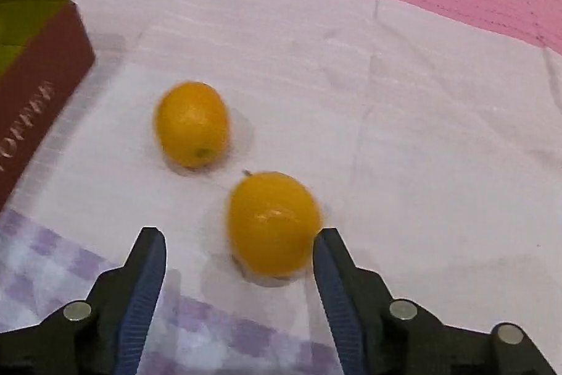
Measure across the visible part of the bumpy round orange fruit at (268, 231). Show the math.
Physical span ≈ 3.7 cm
Endpoints: (254, 271), (288, 176)
Span in the image = √((288 − 254)² + (271 − 176)²) = 101 px
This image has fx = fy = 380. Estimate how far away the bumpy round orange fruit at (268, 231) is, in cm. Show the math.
Distance = focal length × physical span / span in the image = 380 × 3.7 / 101 = 13.9 cm
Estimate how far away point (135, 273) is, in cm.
9.2
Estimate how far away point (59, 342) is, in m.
0.064
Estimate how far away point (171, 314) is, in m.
0.136
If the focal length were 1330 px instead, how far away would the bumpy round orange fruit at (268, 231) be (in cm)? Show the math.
Distance = focal length × physical span / span in the image = 1330 × 3.7 / 101 = 48.7 cm
